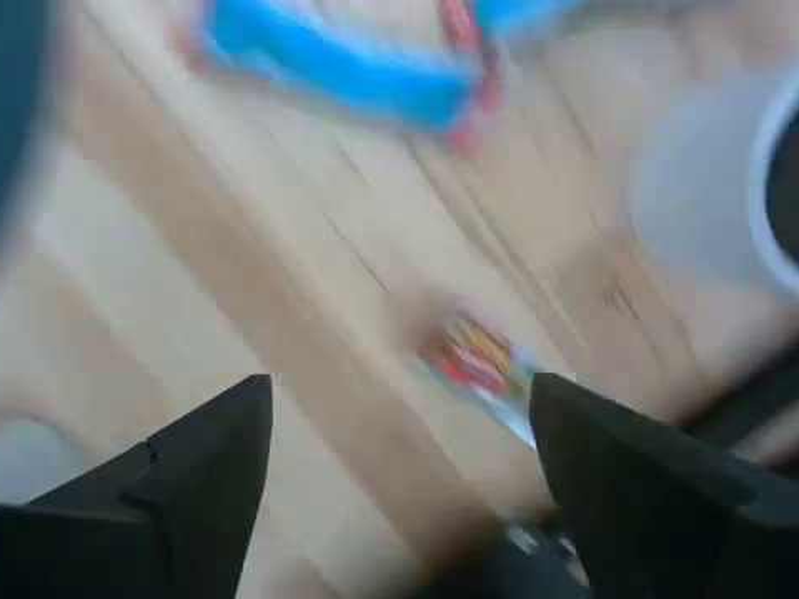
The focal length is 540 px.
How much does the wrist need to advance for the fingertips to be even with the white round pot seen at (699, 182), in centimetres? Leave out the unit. 11.6
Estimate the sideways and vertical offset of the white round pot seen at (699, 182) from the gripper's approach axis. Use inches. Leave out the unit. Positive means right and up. [4.9, 1.1]
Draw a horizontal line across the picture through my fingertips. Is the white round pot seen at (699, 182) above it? yes
